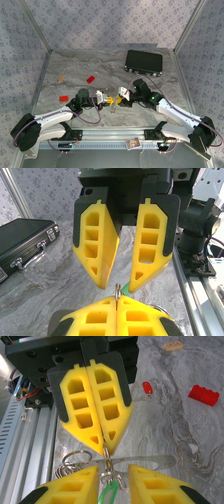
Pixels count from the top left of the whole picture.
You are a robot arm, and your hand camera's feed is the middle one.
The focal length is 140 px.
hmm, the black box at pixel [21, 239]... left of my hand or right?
left
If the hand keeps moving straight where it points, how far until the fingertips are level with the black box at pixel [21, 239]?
30.7 cm
